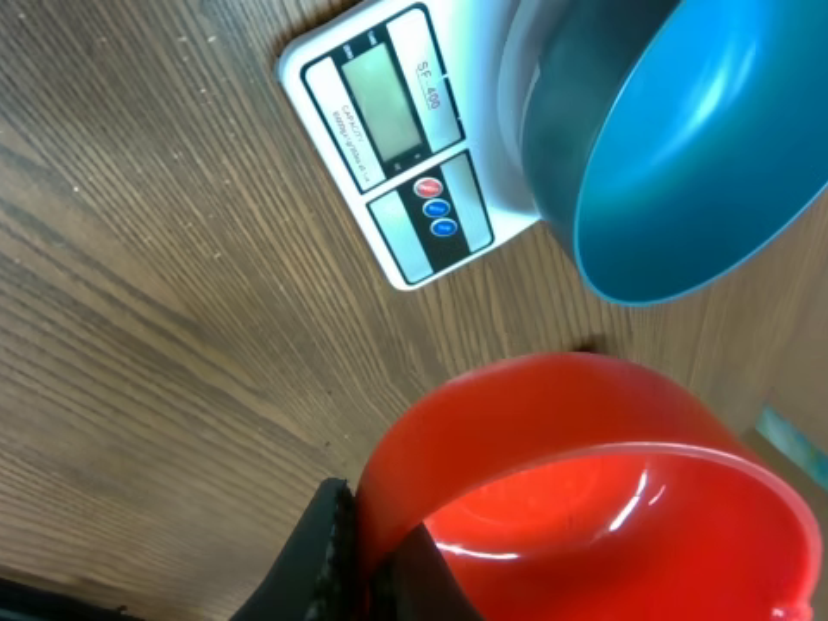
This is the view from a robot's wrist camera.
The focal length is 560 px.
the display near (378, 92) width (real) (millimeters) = 20
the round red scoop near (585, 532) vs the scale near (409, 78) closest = round red scoop
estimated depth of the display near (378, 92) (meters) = 0.23
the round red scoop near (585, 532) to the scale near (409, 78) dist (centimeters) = 19
